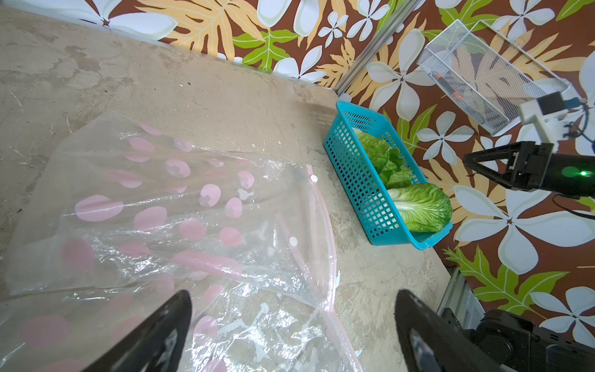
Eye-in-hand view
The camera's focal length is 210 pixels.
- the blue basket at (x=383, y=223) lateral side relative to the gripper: Right
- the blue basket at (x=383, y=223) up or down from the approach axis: Down
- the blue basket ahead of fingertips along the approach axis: 28.9 cm
